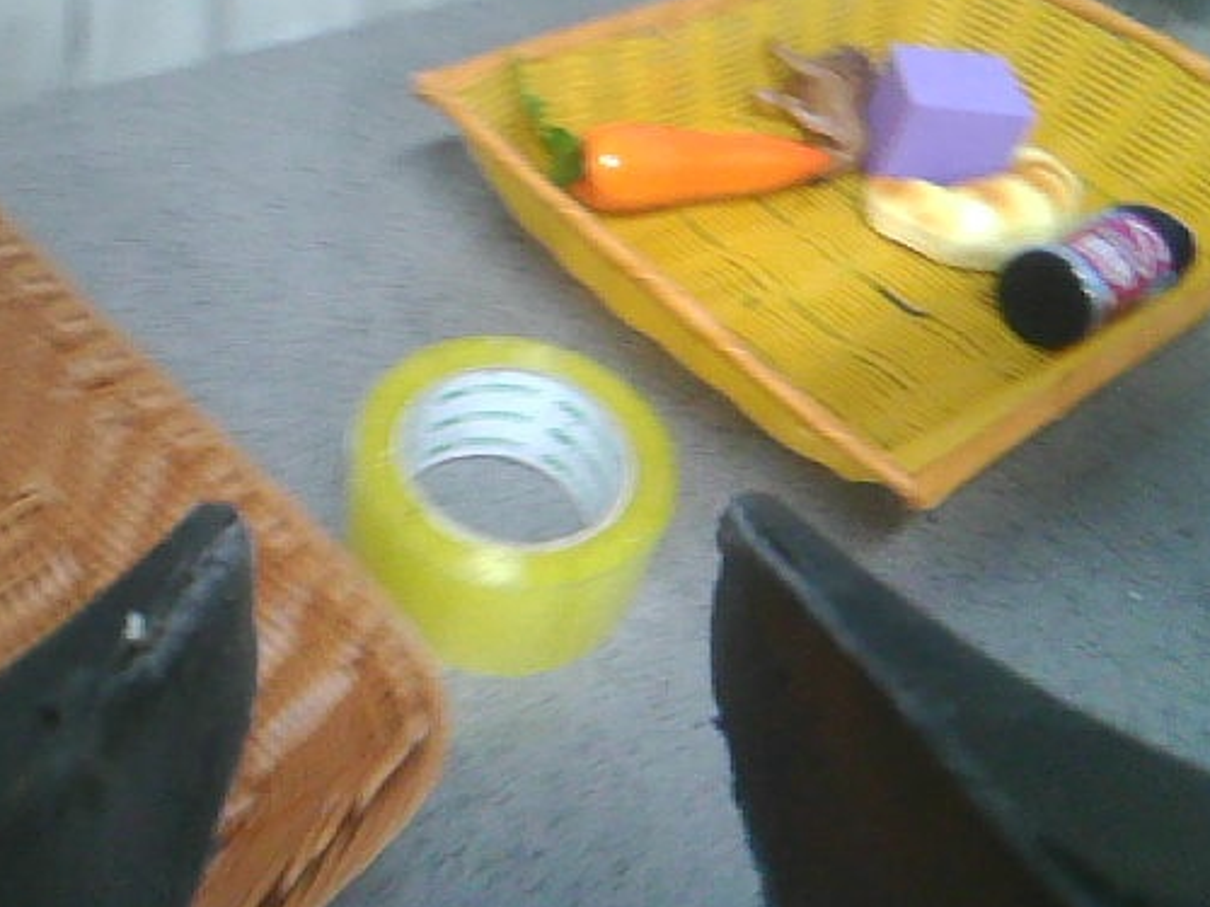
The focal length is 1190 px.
The tape, when compared with the purple block located at (949,110) in the photo, sits on the left.
Vertical direction of the purple block located at (949,110) from the small dark bottle in the frame: up
The way the tape must go, vertically in the frame, to land at the small dark bottle is up.
If the robot picked up the small dark bottle, it would carry it to the tape by moving it to the left in the frame.
